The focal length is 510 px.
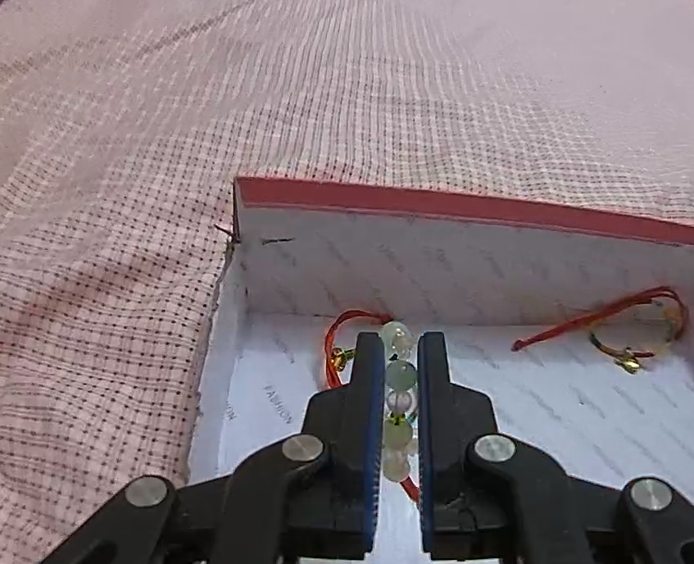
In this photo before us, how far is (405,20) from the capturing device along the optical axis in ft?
1.856

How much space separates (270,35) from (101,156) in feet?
0.873

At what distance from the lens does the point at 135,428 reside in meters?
0.208

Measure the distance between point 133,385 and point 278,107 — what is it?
0.857 ft

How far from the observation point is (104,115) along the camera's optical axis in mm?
381

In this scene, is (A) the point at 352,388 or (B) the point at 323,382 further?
(B) the point at 323,382

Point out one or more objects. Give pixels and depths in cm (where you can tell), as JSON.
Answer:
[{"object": "red cord bracelet", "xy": [345, 340]}, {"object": "gold charm", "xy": [630, 363], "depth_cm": 25.6}, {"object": "pink checked bedspread", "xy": [324, 49], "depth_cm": 48.2}, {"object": "open white box", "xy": [488, 262], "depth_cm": 24.2}]

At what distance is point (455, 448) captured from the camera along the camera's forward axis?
3.26 inches

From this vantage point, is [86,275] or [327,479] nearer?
[327,479]

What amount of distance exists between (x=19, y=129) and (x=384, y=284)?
1.108 ft

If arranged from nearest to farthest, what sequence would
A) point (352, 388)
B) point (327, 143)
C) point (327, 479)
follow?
point (327, 479)
point (352, 388)
point (327, 143)

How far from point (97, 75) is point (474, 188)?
37.6 cm

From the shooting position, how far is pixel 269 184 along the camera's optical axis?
0.209 m

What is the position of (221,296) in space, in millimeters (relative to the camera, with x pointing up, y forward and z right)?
(-7, 212, -54)

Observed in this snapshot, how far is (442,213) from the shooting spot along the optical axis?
0.219 m

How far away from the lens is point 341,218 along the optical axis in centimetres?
22.2

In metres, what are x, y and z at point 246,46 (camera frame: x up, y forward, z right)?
(0.246, 0.485, -0.112)

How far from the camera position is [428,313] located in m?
0.269
